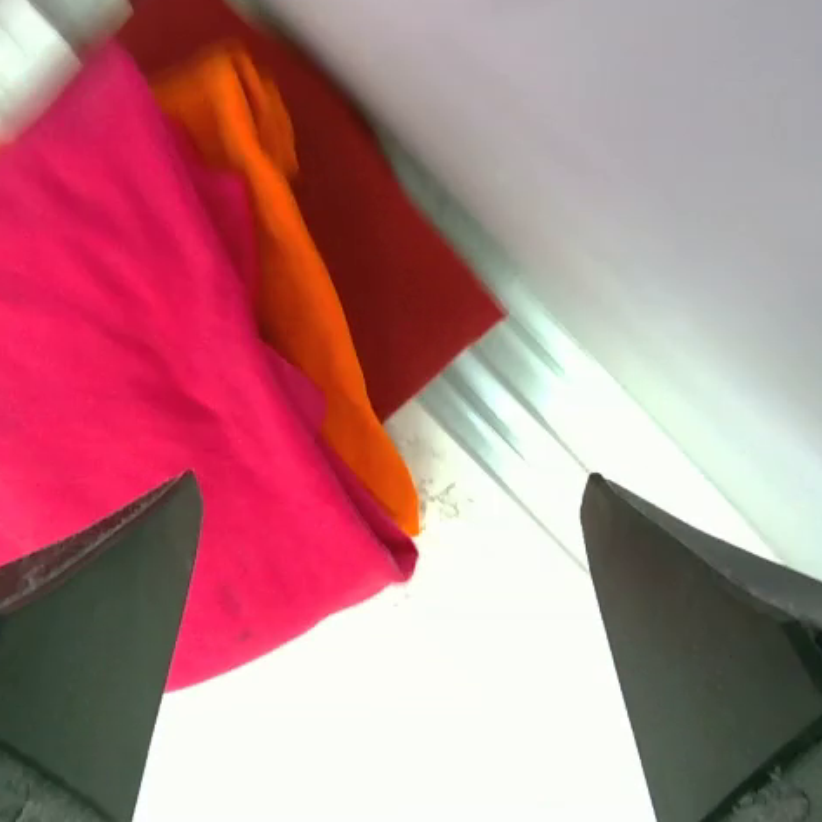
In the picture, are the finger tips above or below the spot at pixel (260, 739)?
The finger tips appear above the spot at pixel (260, 739) in the picture.
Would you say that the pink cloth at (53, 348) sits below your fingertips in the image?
No.
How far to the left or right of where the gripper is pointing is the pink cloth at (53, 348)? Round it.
About 13 centimeters to the left, I think.
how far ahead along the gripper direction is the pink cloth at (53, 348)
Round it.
10 centimeters or so.
